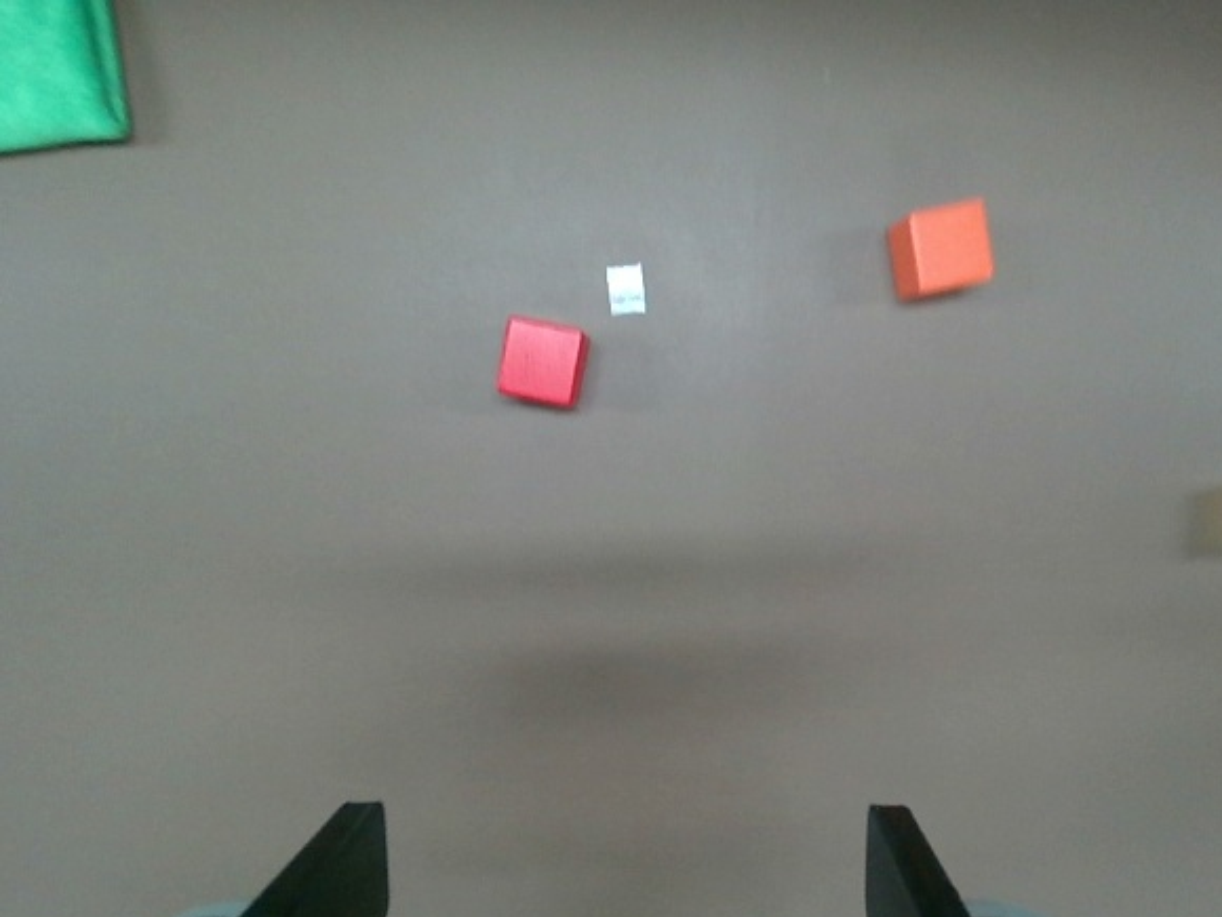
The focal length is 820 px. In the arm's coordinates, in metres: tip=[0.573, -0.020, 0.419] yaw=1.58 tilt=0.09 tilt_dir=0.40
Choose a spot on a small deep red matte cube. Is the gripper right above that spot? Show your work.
Small deep red matte cube: at (544, 353)
Where the gripper would land: (645, 498)
Gap right in the picture ≈ -0.061 m
Gap up in the picture ≈ 0.103 m
Picture right, in the arm's axes = (cos(yaw), sin(yaw)) = (cos(1.58), sin(1.58)) = (-0.009, 1.000)
Picture up, in the arm's axes = (-sin(yaw), cos(yaw)) = (-1.000, -0.009)
Move = gap right × picture right + gap up × picture up = -0.061 × (-0.009, 1.000) + 0.103 × (-1.000, -0.009) = (-0.102, -0.062) m
Goal = tip + move = (0.573, -0.020) + (-0.102, -0.062) = (0.471, -0.082) m
Distance to move = √((-0.102)² + (-0.062)²) = 0.119 m
Lined up (within 0.02 m)? 0.119 ≥ 0.02, so no
